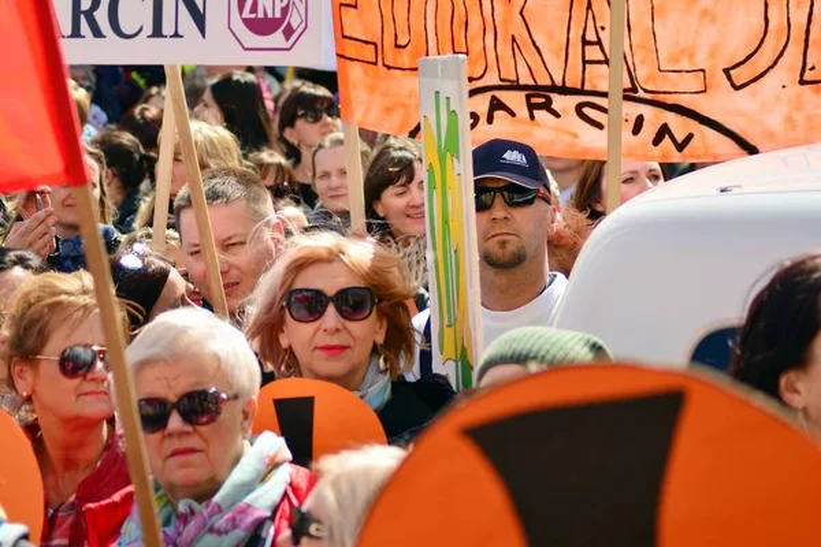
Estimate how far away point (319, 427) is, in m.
7.918
